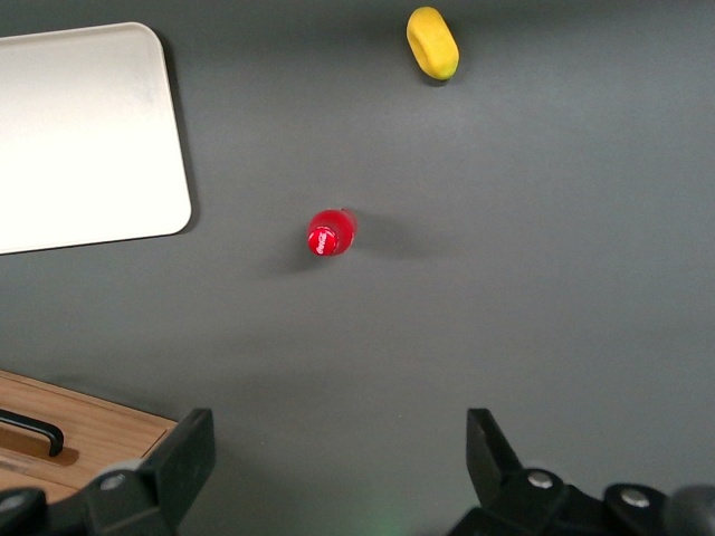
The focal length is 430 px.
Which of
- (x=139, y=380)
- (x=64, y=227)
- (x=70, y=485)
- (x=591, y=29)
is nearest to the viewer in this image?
(x=70, y=485)

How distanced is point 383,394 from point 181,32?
0.563m

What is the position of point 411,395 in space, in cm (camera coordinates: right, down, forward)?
(7.3, 18.8, 63.7)

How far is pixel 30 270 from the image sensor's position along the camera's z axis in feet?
1.970

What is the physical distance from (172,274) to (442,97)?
1.446ft

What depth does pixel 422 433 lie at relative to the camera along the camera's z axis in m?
0.648

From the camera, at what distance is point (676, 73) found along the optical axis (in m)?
0.559

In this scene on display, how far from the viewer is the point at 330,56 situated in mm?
553

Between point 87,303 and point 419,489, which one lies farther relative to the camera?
point 419,489

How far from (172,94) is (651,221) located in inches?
26.48

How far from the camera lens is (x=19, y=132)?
0.567 m

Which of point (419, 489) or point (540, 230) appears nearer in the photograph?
point (540, 230)

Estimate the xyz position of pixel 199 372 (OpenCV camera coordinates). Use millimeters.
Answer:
(-239, 152, 629)

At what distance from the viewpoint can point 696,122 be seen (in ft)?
1.873

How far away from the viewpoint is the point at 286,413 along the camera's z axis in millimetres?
641

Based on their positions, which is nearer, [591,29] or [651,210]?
[591,29]

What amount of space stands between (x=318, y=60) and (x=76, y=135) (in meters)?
0.338

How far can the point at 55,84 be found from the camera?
55.7 centimetres

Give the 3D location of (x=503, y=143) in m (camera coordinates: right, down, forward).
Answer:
(0.188, -0.167, 0.573)

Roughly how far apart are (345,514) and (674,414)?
52.6 centimetres

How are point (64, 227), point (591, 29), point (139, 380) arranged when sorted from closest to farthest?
point (591, 29) → point (64, 227) → point (139, 380)

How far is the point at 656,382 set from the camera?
2.088 feet

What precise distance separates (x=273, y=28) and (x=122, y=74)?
0.206m
